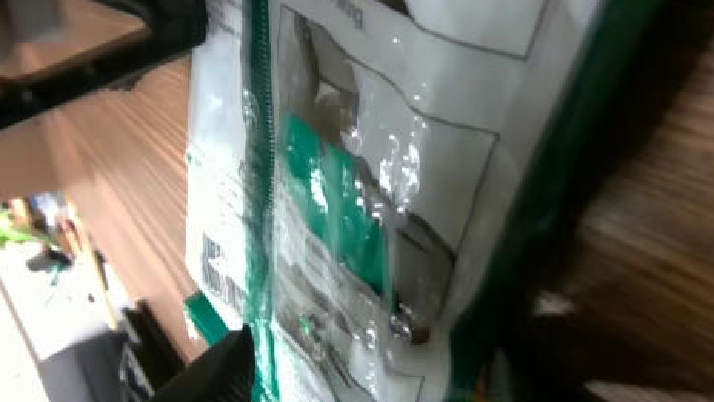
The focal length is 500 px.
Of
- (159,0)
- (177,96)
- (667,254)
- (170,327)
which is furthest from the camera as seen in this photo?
(170,327)

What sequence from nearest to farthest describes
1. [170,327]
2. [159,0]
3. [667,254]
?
[667,254] → [159,0] → [170,327]

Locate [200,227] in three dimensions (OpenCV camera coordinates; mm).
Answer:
(-56, 9, 181)

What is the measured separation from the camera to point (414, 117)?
0.066 metres

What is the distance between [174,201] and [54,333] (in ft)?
8.085

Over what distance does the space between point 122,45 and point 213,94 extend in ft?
0.084

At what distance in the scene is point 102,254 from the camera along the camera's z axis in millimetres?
610

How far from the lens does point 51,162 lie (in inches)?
29.31

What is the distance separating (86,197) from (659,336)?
1.883 ft

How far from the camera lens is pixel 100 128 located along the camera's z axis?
0.345m

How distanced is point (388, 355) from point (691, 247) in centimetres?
5.2

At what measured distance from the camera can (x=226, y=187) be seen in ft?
0.482

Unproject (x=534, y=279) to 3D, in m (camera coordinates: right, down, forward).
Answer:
(0.029, 0.013, 0.082)

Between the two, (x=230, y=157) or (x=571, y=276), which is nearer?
(x=571, y=276)

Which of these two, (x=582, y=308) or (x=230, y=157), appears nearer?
(x=582, y=308)

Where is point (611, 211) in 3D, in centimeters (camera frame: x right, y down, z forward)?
(3.5, 0.1, 6.7)

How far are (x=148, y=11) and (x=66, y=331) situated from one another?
2603 mm

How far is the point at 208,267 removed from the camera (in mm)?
185

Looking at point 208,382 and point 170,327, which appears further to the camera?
point 170,327

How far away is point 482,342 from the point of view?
8.2 centimetres

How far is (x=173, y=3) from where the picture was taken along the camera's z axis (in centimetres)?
12.7

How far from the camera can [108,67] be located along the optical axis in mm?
123
